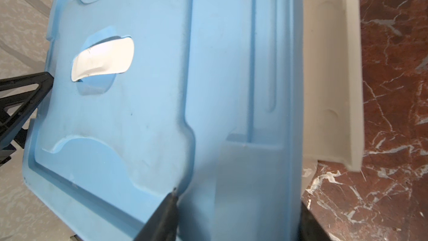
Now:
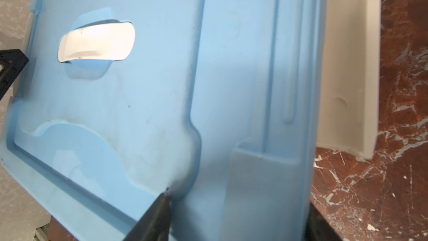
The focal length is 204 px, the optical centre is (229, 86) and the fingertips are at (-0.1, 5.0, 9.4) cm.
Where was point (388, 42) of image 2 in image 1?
[407, 49]
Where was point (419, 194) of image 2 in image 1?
out of view
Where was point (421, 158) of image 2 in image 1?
out of view
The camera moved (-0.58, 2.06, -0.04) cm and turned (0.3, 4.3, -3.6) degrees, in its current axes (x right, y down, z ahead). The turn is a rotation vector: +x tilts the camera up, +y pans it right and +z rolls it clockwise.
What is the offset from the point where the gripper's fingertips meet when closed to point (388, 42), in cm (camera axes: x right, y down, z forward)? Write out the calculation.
In image 1: (407, 49)
Lens distortion: small
With the camera's turn undone = (407, 49) rotated by (-0.3, -4.3, 3.6) degrees = (383, 62)
Disparity in y = 62 - 42 = 20 px
Pixels from centre = 62 - 86 = -24 px
Depth = (focal length * move down - pixels from centre * move ahead) / disparity = (204 * 2.06 - (-24) * (-0.04)) / 20 = (420.24 - 0.96) / 20 = 419.28 / 20 = 21.0 cm
Right of the camera: about 16.4 cm
Down from the camera: about -4.2 cm
From the fingertips = (right, down, depth) - fingertips = (16.4, -4.2, 21.0) - (-0.1, 5.0, 9.4) = (16.5, -9.2, 11.6) cm
Would closing now pinch that exact spot? no
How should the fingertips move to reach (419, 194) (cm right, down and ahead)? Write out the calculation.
In image 1: out of view, so can't triangulate
Estimated depth: about 18.1 cm
Right of the camera: about 16.9 cm
Down from the camera: about 9.0 cm
From the fingertips = (right, down, depth) - fingertips = (16.9, 9.0, 18.1) - (-0.1, 5.0, 9.4) = (17.0, 4.0, 8.7) cm
Would closing now pinch that exact spot? no
